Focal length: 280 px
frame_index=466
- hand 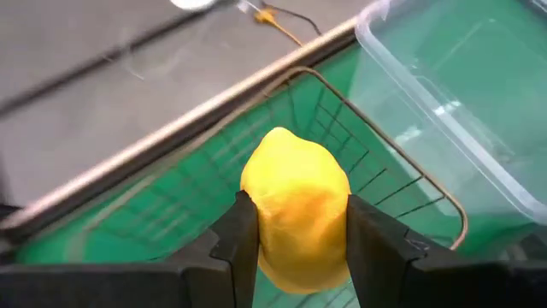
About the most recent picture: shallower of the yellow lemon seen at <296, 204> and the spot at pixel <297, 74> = yellow lemon seen at <296, 204>
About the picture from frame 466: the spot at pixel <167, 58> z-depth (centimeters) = 148.0
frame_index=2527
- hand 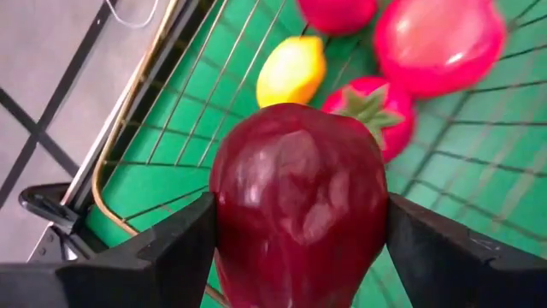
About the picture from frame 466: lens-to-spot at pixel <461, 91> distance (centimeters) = 40.1
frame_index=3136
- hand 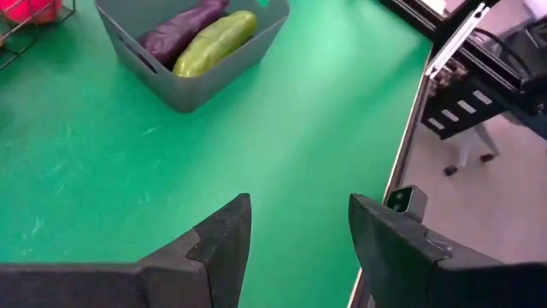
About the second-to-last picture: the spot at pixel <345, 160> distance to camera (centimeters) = 9.0
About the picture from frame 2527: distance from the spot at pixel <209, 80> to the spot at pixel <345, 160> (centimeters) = 22.9
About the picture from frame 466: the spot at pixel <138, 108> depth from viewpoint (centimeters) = 138.4
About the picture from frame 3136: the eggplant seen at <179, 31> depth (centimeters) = 33.6
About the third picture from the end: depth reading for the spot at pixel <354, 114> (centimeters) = 40.5
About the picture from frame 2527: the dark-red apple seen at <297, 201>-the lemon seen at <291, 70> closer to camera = dark-red apple
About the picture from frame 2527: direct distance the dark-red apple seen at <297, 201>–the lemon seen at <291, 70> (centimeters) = 15.4
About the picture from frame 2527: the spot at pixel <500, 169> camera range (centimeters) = 22.2
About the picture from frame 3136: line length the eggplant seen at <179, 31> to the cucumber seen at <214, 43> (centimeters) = 4.5
